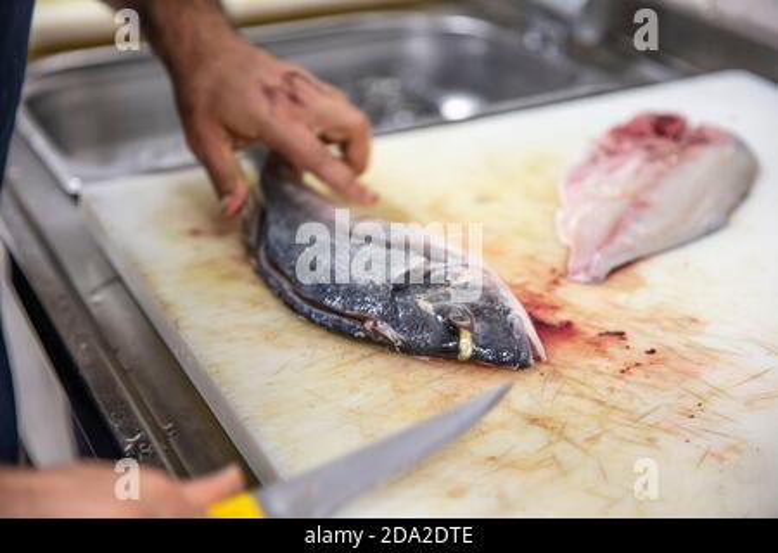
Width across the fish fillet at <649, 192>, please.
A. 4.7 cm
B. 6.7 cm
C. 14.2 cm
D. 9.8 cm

D. 9.8 cm

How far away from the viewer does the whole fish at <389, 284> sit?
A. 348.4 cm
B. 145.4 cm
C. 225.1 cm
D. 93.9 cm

D. 93.9 cm

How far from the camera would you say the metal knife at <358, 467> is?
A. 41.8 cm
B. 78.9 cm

B. 78.9 cm

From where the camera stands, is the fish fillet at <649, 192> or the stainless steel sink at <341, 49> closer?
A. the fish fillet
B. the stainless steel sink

A. the fish fillet

